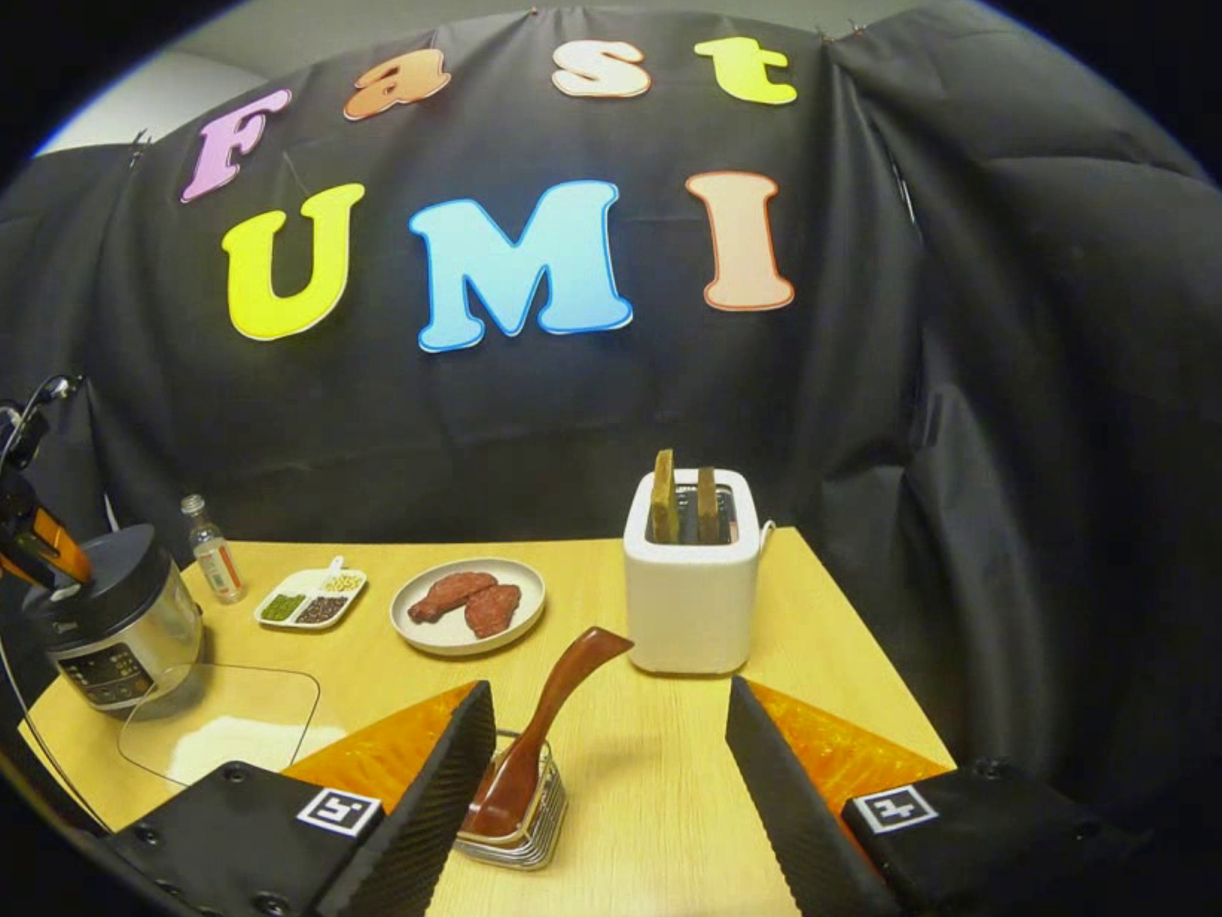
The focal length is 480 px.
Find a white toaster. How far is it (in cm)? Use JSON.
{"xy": [692, 587], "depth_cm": 38.1}
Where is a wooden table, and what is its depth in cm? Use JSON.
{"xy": [682, 825], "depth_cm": 24.8}
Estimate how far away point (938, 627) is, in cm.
65.8
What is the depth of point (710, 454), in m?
0.798
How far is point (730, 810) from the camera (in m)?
0.255
